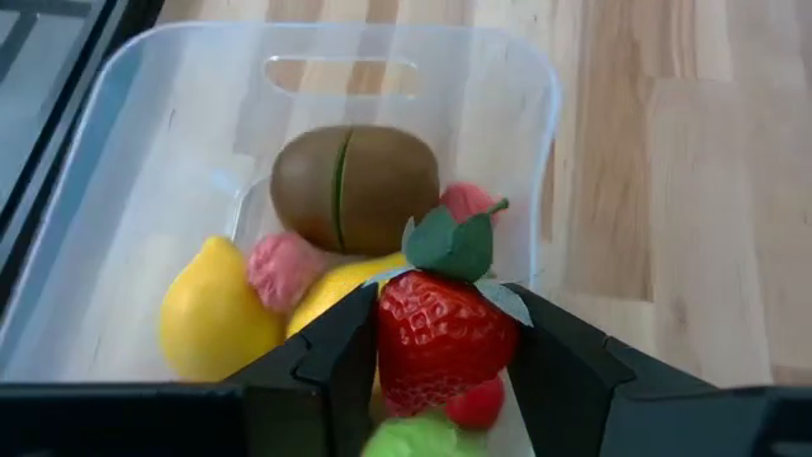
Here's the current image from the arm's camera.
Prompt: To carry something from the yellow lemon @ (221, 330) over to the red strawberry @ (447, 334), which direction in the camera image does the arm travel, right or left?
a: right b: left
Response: a: right

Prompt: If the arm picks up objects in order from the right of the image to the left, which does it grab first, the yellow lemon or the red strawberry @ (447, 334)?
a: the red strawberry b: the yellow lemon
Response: a: the red strawberry

